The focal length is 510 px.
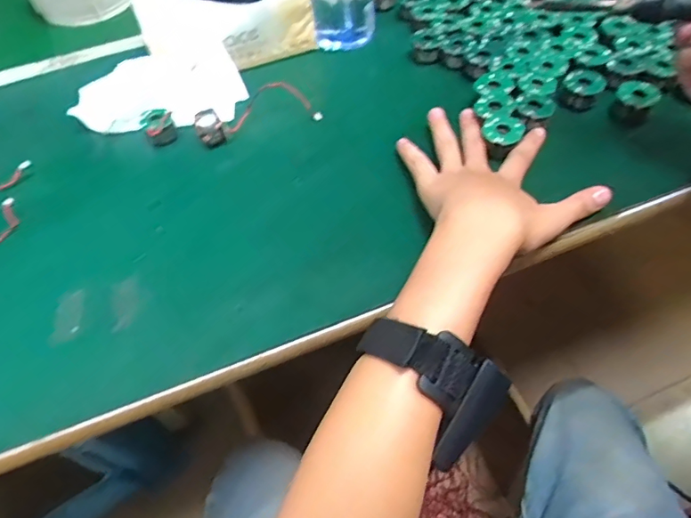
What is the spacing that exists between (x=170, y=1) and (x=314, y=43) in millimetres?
144

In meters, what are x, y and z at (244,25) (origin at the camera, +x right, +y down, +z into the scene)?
(-0.095, -0.220, 0.479)

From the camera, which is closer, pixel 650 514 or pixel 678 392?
pixel 650 514

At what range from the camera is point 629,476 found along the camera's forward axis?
0.507m

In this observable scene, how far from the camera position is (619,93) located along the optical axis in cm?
42.9

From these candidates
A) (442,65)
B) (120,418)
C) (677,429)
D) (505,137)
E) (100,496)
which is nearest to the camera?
(120,418)

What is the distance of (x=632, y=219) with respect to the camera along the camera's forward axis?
0.383 m

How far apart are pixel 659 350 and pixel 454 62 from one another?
37.56 inches

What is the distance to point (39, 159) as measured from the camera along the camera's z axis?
0.433m

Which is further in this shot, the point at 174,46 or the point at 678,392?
the point at 678,392

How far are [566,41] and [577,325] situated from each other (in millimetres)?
790

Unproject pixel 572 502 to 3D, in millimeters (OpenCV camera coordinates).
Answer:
(226, 243, 507)

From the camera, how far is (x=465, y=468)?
0.961m

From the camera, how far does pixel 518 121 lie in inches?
16.17

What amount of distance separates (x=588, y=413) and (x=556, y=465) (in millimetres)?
85

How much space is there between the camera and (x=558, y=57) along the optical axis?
0.459 metres

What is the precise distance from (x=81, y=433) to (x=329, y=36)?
42.6 centimetres

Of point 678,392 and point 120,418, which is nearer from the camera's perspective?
point 120,418

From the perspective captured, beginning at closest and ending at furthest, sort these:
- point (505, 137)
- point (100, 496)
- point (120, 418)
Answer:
point (120, 418)
point (505, 137)
point (100, 496)

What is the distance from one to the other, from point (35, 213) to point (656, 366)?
123.8 cm

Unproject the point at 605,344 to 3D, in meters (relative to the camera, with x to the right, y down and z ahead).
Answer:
(0.586, 0.193, 1.142)

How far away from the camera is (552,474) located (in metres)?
0.553

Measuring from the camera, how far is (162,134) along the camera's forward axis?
439 millimetres
